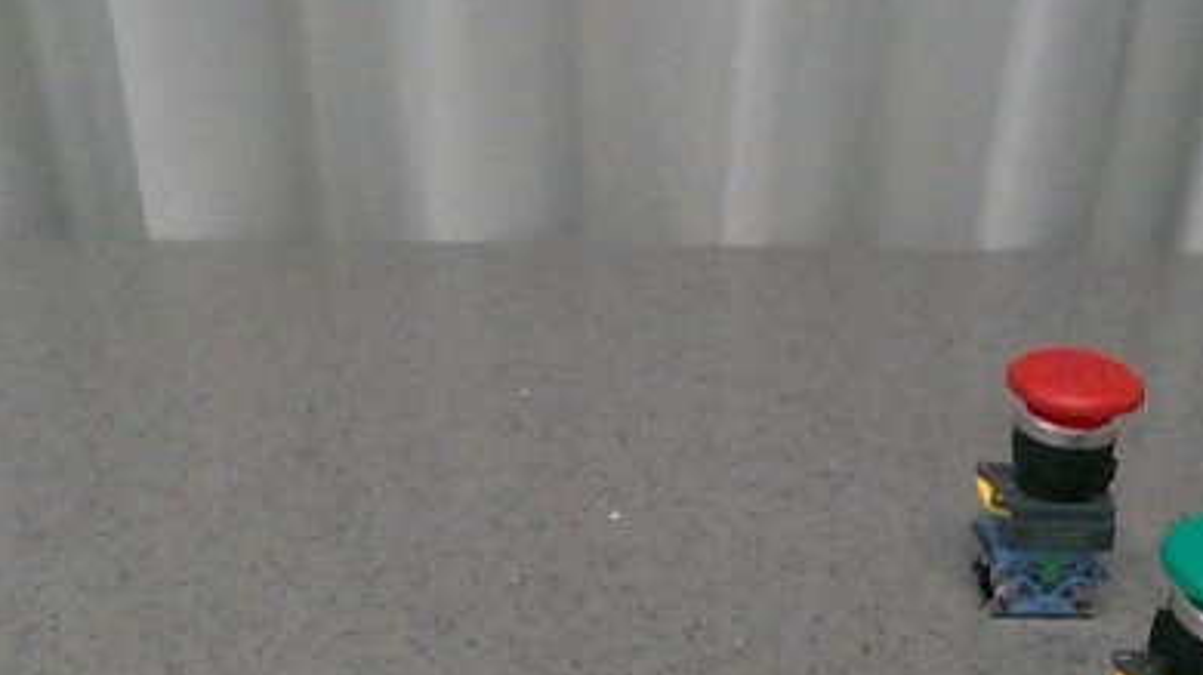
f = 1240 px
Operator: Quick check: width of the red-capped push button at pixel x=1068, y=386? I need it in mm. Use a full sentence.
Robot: The width across the red-capped push button at pixel x=1068, y=386 works out to 35 mm.
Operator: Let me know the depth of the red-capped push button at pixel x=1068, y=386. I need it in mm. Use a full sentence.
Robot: The z-distance from the camera to the red-capped push button at pixel x=1068, y=386 is 338 mm.
